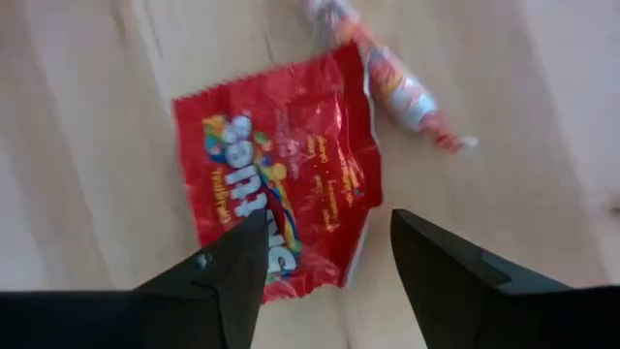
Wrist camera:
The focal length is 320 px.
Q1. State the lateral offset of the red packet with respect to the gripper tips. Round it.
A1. 2 centimeters left, more or less.

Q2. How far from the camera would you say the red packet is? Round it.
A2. 10 centimeters.

